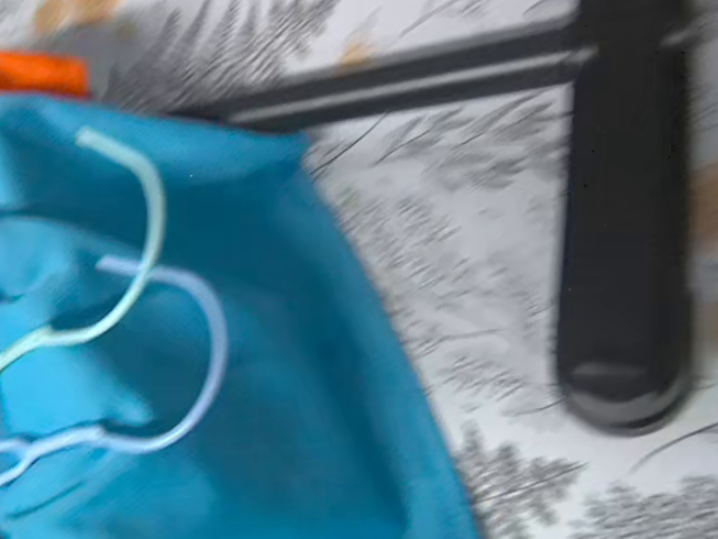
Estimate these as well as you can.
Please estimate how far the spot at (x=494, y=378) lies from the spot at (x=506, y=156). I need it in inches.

Looks like 3.3 in.

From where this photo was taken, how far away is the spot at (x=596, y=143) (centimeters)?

Close to 26.8 cm.

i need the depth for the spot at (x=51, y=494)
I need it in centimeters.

The camera is 20.5 cm from the spot at (x=51, y=494).

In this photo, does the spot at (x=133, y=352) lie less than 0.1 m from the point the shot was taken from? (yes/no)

no

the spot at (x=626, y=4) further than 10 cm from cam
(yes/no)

yes

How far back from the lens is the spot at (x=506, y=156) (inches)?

Depth: 12.6 in.

